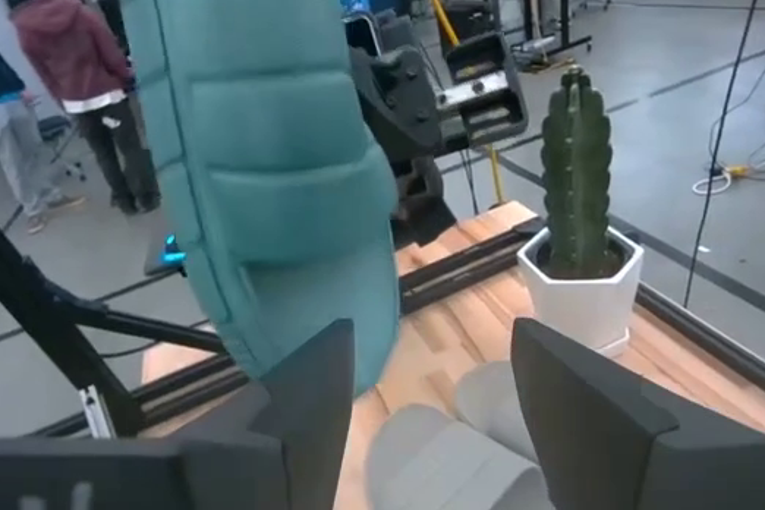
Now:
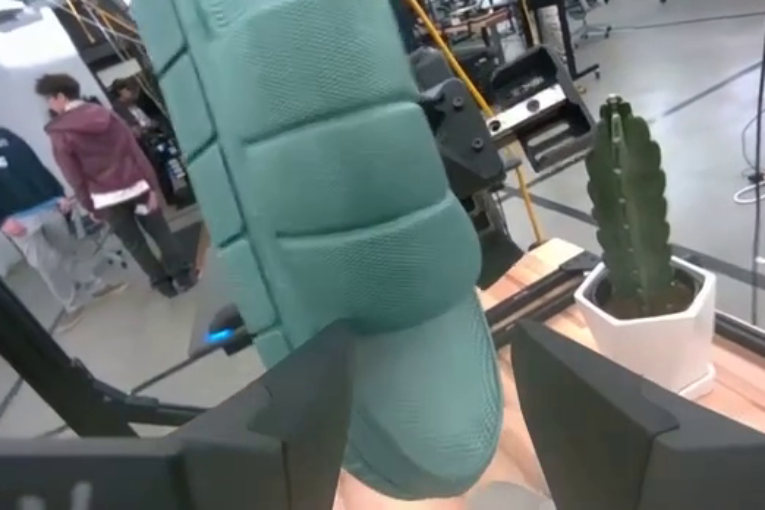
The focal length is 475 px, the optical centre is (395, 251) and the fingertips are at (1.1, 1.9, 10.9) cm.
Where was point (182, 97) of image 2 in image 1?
[141, 27]
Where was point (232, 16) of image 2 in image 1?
out of view
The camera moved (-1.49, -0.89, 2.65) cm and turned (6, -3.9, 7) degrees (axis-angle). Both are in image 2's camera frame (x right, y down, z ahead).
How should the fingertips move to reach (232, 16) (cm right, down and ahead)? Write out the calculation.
Match in image 1: out of view, so can't triangulate
Estimated depth ~ 10.8 cm
Right of the camera = (x - centre x) * depth / focal length = (232 - 395) * 10.8 / 475 = -3.7 cm
Down from the camera = (y - centre y) * depth / focal length = (16 - 251) * 10.8 / 475 = -5.3 cm
From the fingertips = (right, down, depth) - fingertips = (-3.7, -5.3, 10.8) - (1.1, 1.9, 10.9) = (-4.8, -7.2, -0.1) cm
Is that point where the fingertips would close? no
